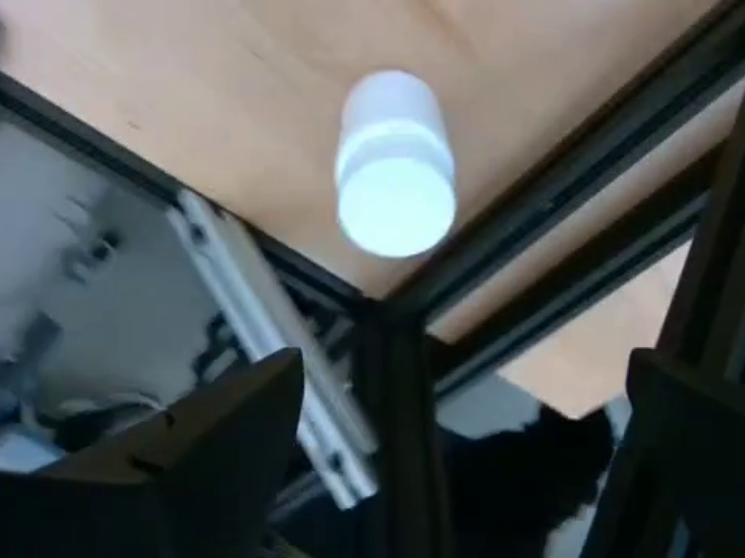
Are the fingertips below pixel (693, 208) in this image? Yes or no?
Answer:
Yes
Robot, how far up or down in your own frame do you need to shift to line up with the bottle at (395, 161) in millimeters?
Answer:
36mm up
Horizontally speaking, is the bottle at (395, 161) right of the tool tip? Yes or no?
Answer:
No
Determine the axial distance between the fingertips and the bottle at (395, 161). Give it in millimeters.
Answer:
61mm
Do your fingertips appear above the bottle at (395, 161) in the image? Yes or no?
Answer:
No
